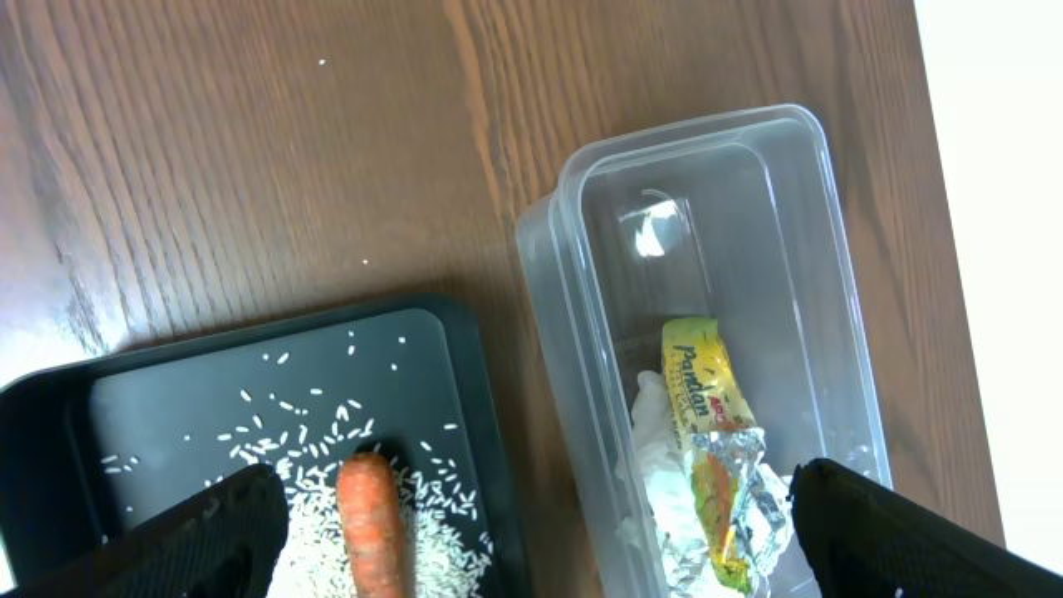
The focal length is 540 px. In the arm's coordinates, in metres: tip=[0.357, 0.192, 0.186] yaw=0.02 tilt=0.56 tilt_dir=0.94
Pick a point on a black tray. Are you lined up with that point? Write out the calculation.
Black tray: at (112, 406)
Where the gripper would land: (396, 358)
Error right in the image ≈ -0.124 m
Error up in the image ≈ -0.018 m
Image right, in the arm's axes = (cos(yaw), sin(yaw)) = (cos(0.02), sin(0.02)) = (1.000, 0.020)
Image up, in the arm's axes = (-sin(yaw), cos(yaw)) = (-0.020, 1.000)
Move = error right × image right + error up × image up = -0.124 × (1.000, 0.020) + (-0.018) × (-0.020, 1.000) = (-0.124, -0.020) m
New position = tip + move = (0.357, 0.192) + (-0.124, -0.020) = (0.233, 0.172) m
Length of the move = √((-0.124)² + (-0.020)²) = 0.126 m
Lined up (within 0.02 m)? 0.126 ≥ 0.02, so no
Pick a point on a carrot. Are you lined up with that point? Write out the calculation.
Carrot: at (367, 497)
Where the gripper would land: (396, 358)
Error right in the image ≈ -0.016 m
Error up in the image ≈ -0.061 m
Image right, in the arm's axes = (cos(yaw), sin(yaw)) = (cos(0.02), sin(0.02)) = (1.000, 0.020)
Image up, in the arm's axes = (-sin(yaw), cos(yaw)) = (-0.020, 1.000)
Move = error right × image right + error up × image up = -0.016 × (1.000, 0.020) + (-0.061) × (-0.020, 1.000) = (-0.015, -0.061) m
New position = tip + move = (0.357, 0.192) + (-0.015, -0.061) = (0.342, 0.131) m
Length of the move = √((-0.015)² + (-0.061)²) = 0.063 m
Lined up (within 0.02 m)? 0.063 ≥ 0.02, so no
